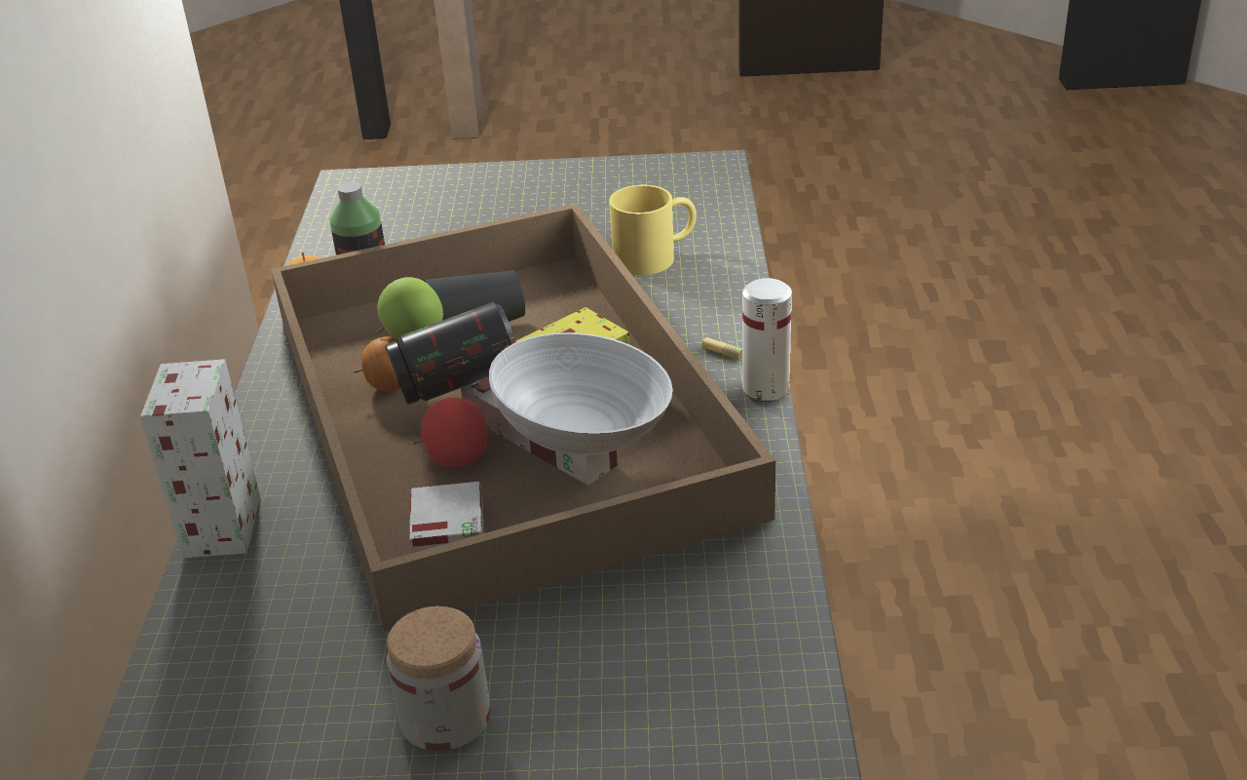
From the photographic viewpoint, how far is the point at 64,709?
1.491 m

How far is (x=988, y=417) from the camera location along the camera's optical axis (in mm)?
2522

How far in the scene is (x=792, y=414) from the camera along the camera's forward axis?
154.1 cm

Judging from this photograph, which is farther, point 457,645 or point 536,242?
point 536,242

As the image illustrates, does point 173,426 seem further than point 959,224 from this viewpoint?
No

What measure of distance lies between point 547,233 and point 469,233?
106 mm

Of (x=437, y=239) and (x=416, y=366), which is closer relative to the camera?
(x=416, y=366)

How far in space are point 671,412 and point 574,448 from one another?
212 millimetres

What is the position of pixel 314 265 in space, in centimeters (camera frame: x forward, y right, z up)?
(172.3, -38.3, 15.4)

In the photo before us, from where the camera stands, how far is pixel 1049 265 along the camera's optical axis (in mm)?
2953

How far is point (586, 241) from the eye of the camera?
70.03 inches

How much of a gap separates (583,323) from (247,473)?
41.3 cm

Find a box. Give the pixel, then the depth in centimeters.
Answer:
(444, 515), 137.8 centimeters

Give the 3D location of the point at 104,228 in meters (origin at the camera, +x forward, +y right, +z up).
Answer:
(1.660, -0.619, 0.192)

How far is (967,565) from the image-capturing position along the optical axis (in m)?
2.204

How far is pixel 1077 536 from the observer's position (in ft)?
7.373

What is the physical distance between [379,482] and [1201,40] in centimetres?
297.7

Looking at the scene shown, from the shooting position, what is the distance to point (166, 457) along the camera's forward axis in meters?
1.320
